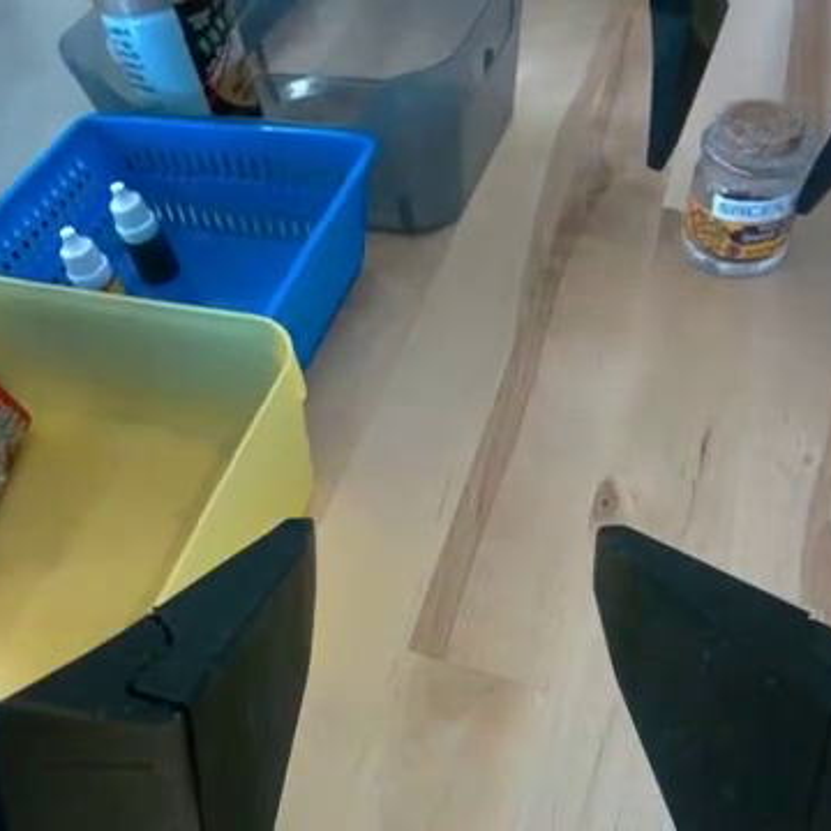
The lateral offset of the blue tray @ (x=252, y=185) from the gripper fingertips is 0.072 metres to the left.
Measured left/right from the fingertips, the yellow tray @ (x=165, y=460) sits 0.098 metres to the left.
Ignoring sideways offset, the yellow tray @ (x=165, y=460) is ahead of the fingertips along the gripper's pointing direction by 0.170 metres.
The horizontal and vertical correction to target the small jar is 0.122 metres to the right and 0.060 metres up.
